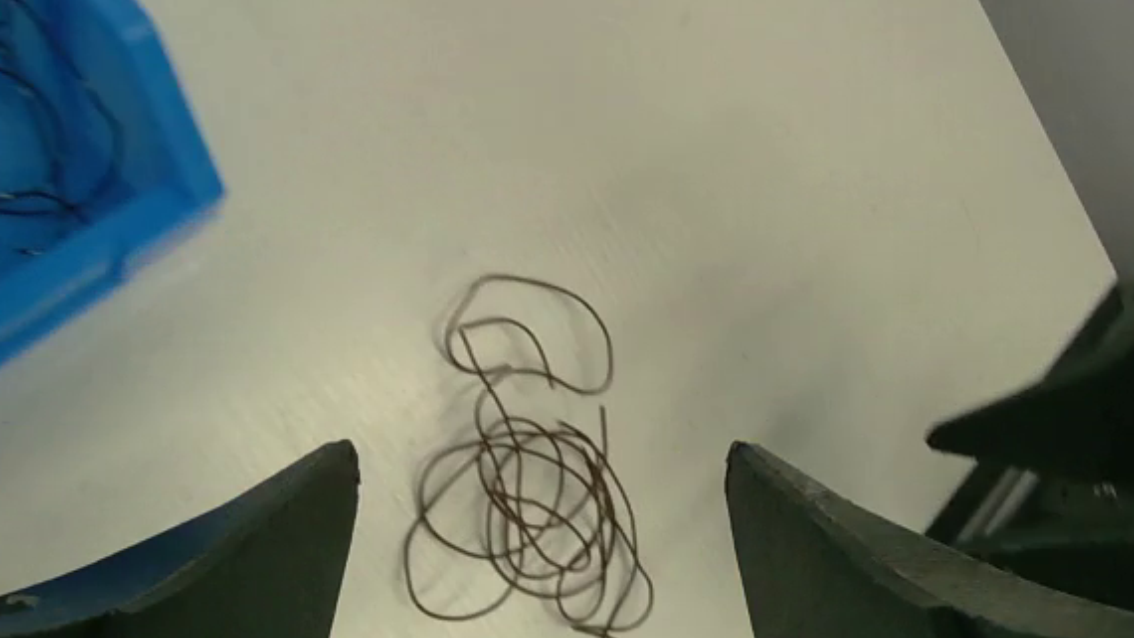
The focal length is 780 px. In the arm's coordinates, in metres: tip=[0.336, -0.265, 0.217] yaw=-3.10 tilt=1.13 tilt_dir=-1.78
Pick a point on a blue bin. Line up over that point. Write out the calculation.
Blue bin: at (40, 80)
Spot straight below the gripper: (320, 487)
Error right in the image ≈ -0.112 m
Error up in the image ≈ 0.142 m
Image right, in the arm's axes = (cos(yaw), sin(yaw)) = (cos(-3.10), sin(-3.10)) = (-0.999, -0.042)
Image up, in the arm's axes = (-sin(yaw), cos(yaw)) = (0.042, -0.999)
Move = error right × image right + error up × image up = -0.112 × (-0.999, -0.042) + 0.142 × (0.042, -0.999) = (0.118, -0.137) m
Target = tip + move = (0.336, -0.265) + (0.118, -0.137) = (0.454, -0.402) m
Length of the move = √(0.118² + (-0.137)²) = 0.181 m
Already lined up (within 0.02 m)? 0.181 ≥ 0.02, so no
